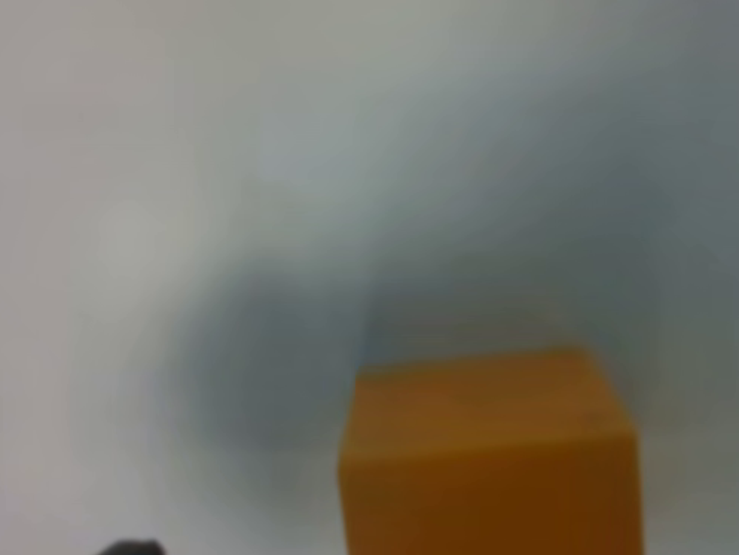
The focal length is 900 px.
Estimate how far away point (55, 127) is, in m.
0.147
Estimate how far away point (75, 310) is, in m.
0.154
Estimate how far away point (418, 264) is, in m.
0.154
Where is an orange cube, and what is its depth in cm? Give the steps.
Location: (491, 524)
Edge pixels: (347, 538), (641, 522)
Size in the image = sqrt((641 - 347)^2 + (538 - 522)^2) = 294 px
Actual size: about 3.9 cm
Distance from the camera = focal length * actual size / size in the image = 900 * 3.9 / 294 = 11.9 cm
